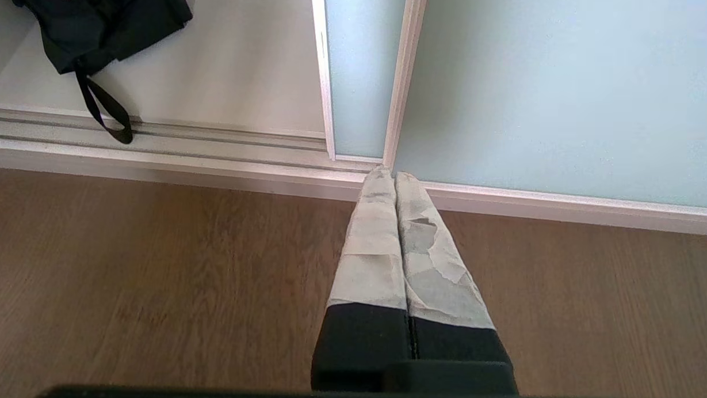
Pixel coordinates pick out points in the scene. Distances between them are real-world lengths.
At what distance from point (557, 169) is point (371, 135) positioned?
337 millimetres

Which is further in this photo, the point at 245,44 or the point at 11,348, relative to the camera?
the point at 245,44

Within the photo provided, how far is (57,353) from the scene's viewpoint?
645mm

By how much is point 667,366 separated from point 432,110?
0.669 meters

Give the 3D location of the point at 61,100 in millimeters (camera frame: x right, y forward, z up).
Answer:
(-606, 768, 204)

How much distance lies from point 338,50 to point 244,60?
409mm

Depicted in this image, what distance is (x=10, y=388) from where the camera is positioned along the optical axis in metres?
0.620

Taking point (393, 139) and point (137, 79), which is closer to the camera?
point (393, 139)

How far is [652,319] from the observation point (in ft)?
2.387

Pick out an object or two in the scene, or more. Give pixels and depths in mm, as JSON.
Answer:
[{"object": "garment", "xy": [96, 21], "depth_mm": 736}]

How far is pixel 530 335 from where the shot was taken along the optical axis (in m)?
0.703

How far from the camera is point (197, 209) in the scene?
2.549 ft

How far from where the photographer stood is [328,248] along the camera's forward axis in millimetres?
752

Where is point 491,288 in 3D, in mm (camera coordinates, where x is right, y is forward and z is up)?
(278, 741, -181)

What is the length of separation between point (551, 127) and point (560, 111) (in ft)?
0.127

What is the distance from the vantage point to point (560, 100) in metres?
0.503

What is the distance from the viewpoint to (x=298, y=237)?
0.759 m

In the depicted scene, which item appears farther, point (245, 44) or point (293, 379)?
point (245, 44)
